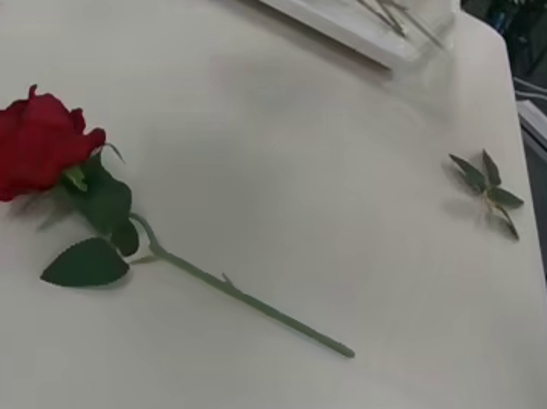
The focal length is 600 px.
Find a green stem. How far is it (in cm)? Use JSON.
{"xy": [153, 242], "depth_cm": 45.5}
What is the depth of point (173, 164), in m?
0.53
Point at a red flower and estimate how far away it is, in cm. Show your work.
Pixel: (32, 144)
Opposite edges: (4, 110), (58, 178)
Size in pixels = √((58 − 4)² + (178 − 110)²) = 87 px
Real size ≈ 5.9 cm
Depth = focal length × real size / size in pixels = 600 × 5.9 / 87 = 40.7 cm
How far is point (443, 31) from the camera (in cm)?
80.1
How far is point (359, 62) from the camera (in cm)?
83.1
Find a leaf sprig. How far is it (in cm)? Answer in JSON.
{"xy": [491, 187], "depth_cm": 73.2}
